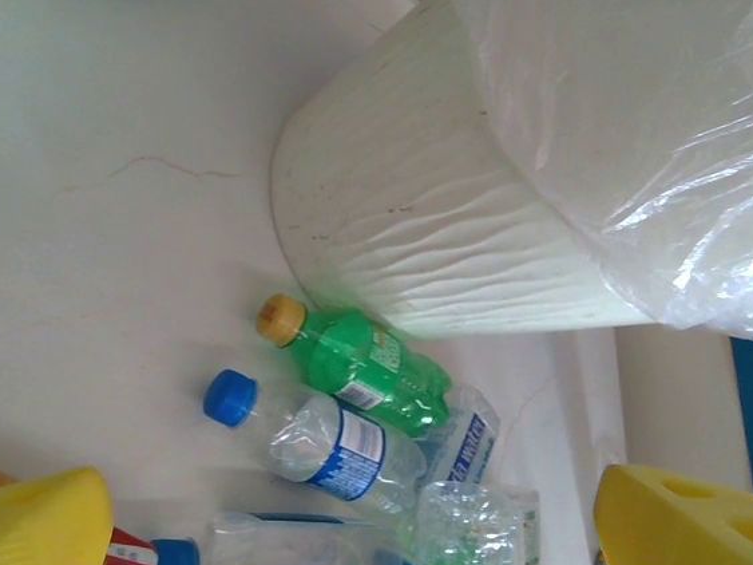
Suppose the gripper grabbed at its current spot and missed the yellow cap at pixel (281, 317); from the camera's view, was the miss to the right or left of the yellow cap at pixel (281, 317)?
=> Right.
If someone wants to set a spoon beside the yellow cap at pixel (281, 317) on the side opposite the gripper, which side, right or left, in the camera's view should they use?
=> Left.
